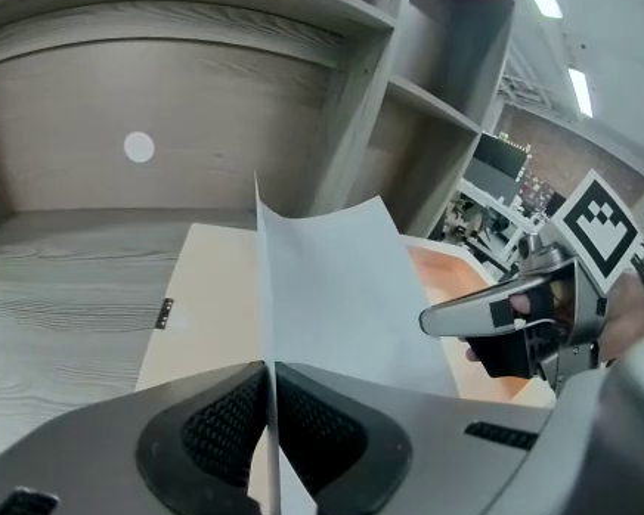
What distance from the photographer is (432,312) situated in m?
0.195

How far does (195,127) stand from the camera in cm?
27.7

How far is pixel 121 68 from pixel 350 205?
506mm

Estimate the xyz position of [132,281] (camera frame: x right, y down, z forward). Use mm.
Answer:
(-218, 30, 199)

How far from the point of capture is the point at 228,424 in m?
0.066

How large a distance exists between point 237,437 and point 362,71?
384 mm

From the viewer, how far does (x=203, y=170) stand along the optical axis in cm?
32.6

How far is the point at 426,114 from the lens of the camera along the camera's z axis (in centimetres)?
42.3

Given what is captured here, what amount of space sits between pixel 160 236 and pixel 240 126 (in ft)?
0.720

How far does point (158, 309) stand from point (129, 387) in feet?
0.286

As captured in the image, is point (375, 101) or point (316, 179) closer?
point (375, 101)

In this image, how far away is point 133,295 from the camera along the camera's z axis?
187 millimetres

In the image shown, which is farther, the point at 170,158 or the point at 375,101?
the point at 170,158

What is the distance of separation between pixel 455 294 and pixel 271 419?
1.392ft

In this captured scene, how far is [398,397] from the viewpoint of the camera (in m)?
0.073

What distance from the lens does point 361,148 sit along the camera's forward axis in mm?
286

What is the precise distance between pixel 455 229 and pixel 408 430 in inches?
135.02

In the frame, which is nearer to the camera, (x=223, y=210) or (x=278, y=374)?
(x=278, y=374)

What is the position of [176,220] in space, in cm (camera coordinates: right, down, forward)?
(-23.8, -6.2, 31.3)

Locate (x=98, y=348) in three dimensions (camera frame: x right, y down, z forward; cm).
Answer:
(-19.8, 8.9, 13.1)

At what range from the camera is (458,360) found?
295mm
